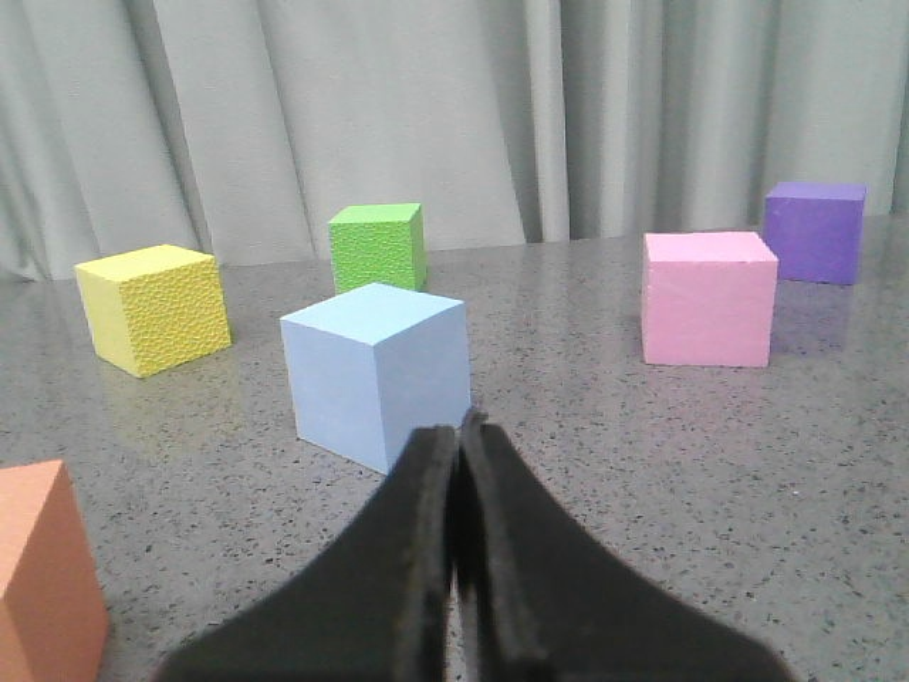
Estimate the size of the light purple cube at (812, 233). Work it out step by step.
Real size ≈ 7.1 cm
Opposite edges: (809, 280), (817, 183)
Apparent size = √((817 - 809)² + (280 - 183)²) = 97 px
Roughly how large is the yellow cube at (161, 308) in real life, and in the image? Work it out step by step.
Real size ≈ 8.4 cm
Opposite edges: (89, 325), (222, 294)
Apparent size = √((222 - 89)² + (325 - 294)²) = 137 px
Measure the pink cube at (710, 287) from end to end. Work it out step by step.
Real size ≈ 7.5 cm
Opposite edges: (710, 233), (710, 364)
Apparent size = 364 - 233 = 131 px
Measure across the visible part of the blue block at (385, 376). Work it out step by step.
Real size ≈ 8.2 cm
Opposite edges: (291, 392), (467, 363)
Apparent size = √((467 - 291)² + (392 - 363)²) = 178 px
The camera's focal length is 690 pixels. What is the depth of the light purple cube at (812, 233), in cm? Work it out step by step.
Distance from the camera = focal length × real size / apparent size = 690 × 7.1 / 97 = 50.5 cm
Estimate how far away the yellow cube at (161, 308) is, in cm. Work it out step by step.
Distance from the camera = focal length × real size / apparent size = 690 × 8.4 / 137 = 42.3 cm
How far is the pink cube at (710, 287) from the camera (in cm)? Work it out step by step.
Distance from the camera = focal length × real size / apparent size = 690 × 7.5 / 131 = 39.5 cm
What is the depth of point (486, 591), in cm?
7.8
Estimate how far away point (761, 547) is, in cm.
24.1
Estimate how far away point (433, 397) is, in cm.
31.2
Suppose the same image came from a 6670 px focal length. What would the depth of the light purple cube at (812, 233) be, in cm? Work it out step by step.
Distance from the camera = focal length × real size / apparent size = 6670 × 7.1 / 97 = 488.2 cm
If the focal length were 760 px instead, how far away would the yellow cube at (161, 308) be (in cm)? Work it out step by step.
Distance from the camera = focal length × real size / apparent size = 760 × 8.4 / 137 = 46.6 cm
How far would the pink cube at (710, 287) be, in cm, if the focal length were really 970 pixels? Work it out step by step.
Distance from the camera = focal length × real size / apparent size = 970 × 7.5 / 131 = 55.5 cm
